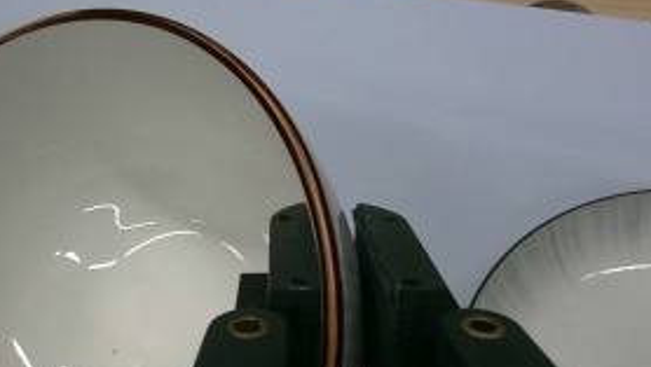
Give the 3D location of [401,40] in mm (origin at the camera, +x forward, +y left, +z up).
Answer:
(330, -47, 89)

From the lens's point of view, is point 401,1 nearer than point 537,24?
No

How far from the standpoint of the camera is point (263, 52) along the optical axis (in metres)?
0.348

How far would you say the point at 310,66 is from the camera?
33.2cm

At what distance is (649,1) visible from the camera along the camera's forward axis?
13.21 inches

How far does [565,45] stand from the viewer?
30.4cm

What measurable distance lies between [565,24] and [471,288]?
0.590 ft

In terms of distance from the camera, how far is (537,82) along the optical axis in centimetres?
29.2

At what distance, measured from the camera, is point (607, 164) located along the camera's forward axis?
0.840 feet

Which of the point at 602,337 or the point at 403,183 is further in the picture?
the point at 403,183

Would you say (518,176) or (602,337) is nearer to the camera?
(602,337)

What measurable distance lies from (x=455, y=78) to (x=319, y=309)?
0.253 meters

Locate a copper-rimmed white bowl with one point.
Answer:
(64, 274)

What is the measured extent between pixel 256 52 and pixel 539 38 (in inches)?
6.93

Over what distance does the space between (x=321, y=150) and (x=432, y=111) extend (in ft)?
0.215

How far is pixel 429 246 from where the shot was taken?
245mm

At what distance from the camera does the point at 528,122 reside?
0.278 metres

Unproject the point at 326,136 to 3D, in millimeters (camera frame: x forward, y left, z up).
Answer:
(295, 0, 26)
